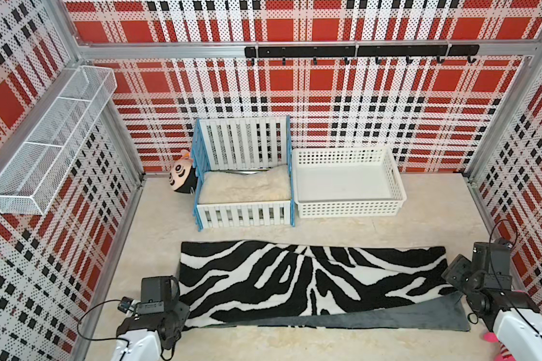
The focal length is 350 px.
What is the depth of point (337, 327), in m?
0.884
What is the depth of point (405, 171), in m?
1.280
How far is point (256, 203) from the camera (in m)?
1.050
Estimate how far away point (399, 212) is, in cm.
110.2
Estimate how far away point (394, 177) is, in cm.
114.3
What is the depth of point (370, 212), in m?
1.096
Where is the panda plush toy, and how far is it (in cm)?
(182, 177), 111.5 cm
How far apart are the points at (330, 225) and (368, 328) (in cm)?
33.7
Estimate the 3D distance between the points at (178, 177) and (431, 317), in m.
0.837
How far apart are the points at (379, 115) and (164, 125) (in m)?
0.694
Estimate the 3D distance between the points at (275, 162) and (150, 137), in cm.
42.6
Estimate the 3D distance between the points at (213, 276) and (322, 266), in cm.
29.8
